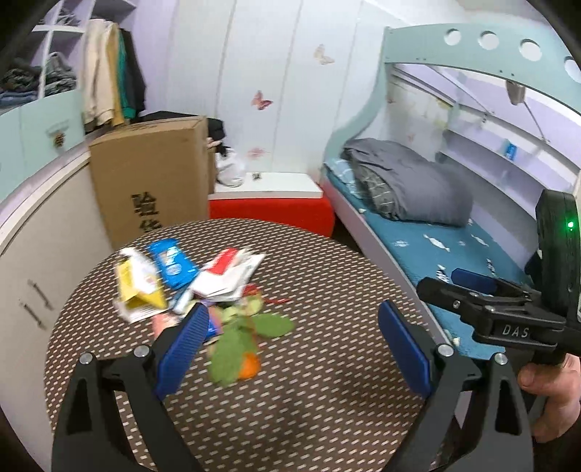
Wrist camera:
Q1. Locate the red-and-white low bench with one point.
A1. (271, 203)

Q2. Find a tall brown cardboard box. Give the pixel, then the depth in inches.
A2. (152, 178), 25.7 inches

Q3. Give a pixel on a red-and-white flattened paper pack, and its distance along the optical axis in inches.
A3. (227, 278), 11.1 inches

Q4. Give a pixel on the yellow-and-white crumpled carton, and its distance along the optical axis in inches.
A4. (140, 288), 8.9 inches

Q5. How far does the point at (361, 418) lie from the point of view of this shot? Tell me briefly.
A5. In camera coordinates, the point at (361, 418) has a depth of 6.9 inches.

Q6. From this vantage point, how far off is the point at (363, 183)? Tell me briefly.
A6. The point at (363, 183) sits 46.9 inches from the camera.

